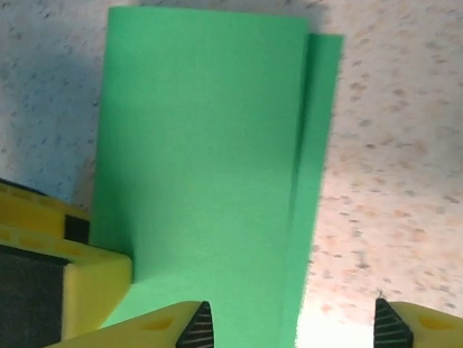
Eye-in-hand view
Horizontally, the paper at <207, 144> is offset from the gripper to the left.
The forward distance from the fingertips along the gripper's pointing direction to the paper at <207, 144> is 8.2 cm.
